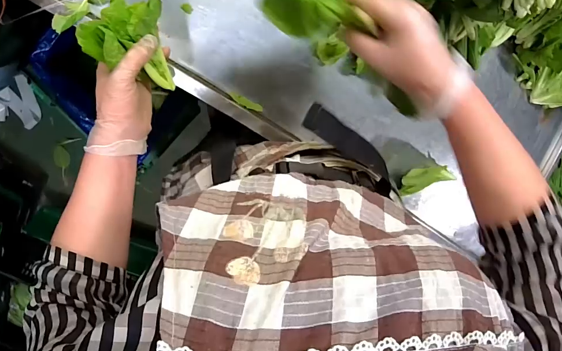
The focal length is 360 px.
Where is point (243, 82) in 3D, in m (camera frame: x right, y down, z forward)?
(-0.050, -0.130, 0.481)

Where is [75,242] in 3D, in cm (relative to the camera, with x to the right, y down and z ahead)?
(-20.6, 7.2, 31.4)

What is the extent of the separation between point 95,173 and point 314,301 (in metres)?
0.259

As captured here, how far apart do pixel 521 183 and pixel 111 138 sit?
0.415m

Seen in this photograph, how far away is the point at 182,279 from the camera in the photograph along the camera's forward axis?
8.11 inches

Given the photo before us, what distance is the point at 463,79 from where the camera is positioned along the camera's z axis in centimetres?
29.2

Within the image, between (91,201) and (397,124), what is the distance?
1.545 ft

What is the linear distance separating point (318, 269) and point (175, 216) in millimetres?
114

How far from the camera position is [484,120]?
0.951 ft

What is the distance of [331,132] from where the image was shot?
37.4 centimetres

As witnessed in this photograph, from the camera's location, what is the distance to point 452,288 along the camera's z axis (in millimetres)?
205

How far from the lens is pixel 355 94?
21.12 inches

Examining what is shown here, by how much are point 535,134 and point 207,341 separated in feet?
2.471

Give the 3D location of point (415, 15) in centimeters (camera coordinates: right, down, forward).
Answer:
(12.4, -13.9, 27.8)

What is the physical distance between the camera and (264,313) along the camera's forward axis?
19.4 cm

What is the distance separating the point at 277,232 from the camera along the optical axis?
249mm

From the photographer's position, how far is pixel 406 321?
192mm
